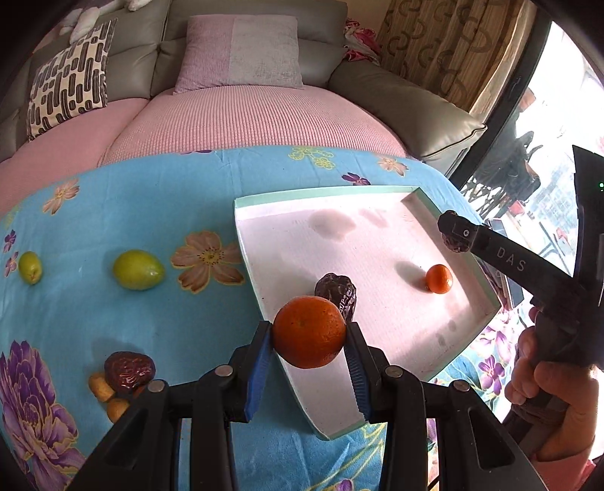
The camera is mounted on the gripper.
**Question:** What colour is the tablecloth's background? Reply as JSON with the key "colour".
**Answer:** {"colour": "blue"}

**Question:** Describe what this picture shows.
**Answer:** A gripper holds a round orange fruit above a table with a floral cloth, a shallow tray and other fruits, with a sofa behind it.

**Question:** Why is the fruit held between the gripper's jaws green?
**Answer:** The fruit between the jaws is actually orange, not green.

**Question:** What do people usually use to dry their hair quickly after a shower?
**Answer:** A hair dryer

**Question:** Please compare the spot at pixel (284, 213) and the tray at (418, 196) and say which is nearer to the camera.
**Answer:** spot at pixel (284, 213)

